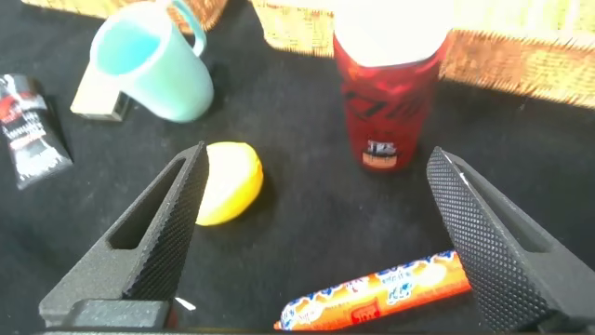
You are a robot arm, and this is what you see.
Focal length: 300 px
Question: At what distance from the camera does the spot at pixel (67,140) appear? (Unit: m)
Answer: 0.366 metres

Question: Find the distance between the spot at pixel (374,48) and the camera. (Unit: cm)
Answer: 14.1 centimetres

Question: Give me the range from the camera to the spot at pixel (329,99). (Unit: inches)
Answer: 11.8 inches

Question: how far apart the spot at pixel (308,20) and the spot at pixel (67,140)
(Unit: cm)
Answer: 32.1 centimetres

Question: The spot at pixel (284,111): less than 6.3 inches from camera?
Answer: no

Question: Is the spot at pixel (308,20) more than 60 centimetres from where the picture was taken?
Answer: no

